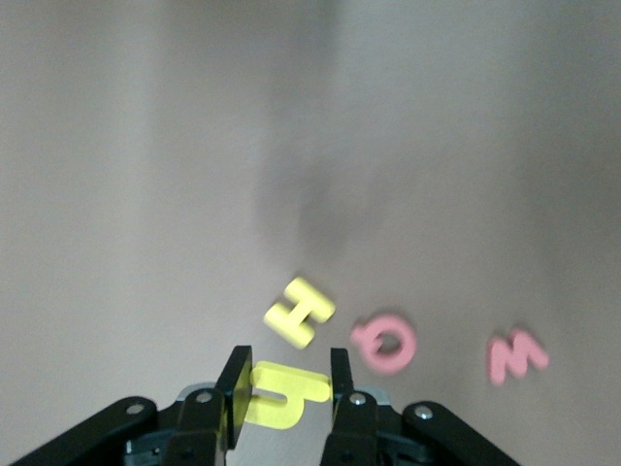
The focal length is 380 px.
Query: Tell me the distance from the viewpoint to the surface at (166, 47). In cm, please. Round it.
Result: 23cm
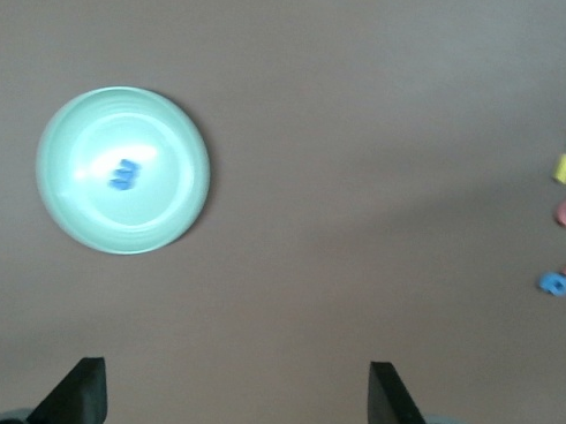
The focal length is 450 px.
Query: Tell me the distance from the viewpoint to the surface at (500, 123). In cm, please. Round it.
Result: 56cm
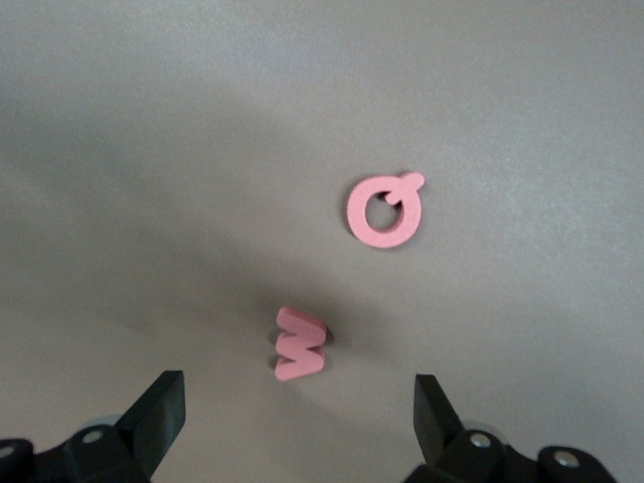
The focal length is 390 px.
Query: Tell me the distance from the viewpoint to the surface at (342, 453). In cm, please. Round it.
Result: 21cm
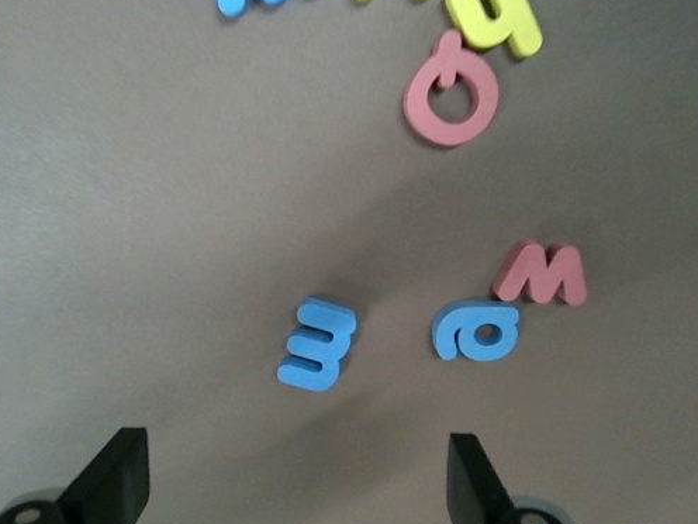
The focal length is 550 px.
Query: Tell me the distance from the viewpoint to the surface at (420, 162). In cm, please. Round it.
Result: 21cm
